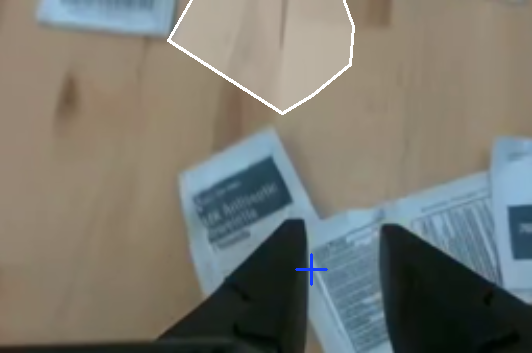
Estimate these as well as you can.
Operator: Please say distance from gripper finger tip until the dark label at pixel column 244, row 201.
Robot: About 86 mm
